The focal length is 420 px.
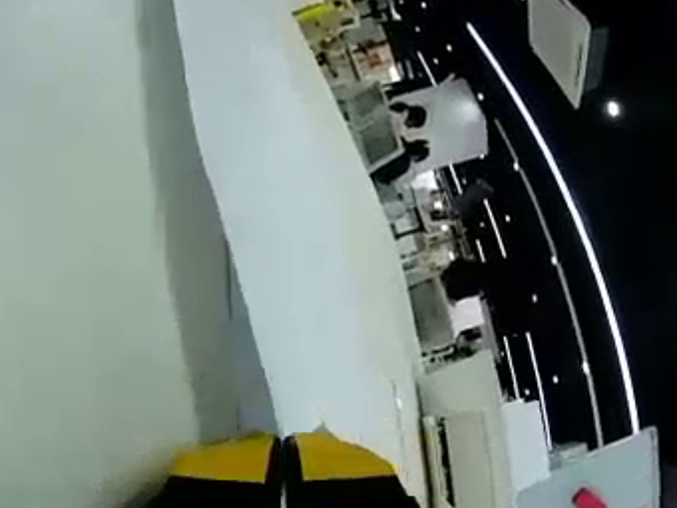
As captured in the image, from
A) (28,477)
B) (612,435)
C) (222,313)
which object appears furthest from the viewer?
(612,435)

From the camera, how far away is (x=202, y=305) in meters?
0.121

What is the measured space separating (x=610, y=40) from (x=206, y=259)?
3460 mm

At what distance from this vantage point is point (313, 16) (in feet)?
7.284

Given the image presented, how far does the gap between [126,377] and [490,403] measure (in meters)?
0.708

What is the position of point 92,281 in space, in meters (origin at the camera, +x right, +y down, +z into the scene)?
(-0.052, 0.006, 0.078)

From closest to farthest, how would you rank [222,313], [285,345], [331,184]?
[222,313]
[285,345]
[331,184]

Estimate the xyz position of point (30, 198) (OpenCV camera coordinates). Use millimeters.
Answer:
(-60, -11, 65)

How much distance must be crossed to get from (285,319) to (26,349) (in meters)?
0.136

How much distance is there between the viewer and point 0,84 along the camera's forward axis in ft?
0.195

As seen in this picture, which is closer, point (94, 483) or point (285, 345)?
point (94, 483)

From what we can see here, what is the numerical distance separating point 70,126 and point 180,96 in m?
0.066

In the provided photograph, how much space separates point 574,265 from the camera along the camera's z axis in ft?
15.125

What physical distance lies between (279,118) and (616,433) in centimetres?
541.7

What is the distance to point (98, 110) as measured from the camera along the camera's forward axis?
92 mm

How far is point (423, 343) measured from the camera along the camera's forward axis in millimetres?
2436

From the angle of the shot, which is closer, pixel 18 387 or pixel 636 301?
pixel 18 387

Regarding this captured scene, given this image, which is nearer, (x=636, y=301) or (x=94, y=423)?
(x=94, y=423)

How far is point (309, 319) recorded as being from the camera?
222mm

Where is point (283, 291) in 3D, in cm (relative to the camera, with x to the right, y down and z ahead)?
(-2.5, 1.8, 19.4)

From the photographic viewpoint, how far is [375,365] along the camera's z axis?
0.374 meters

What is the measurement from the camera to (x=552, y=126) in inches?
158.50

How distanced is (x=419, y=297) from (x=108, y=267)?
2.479 metres
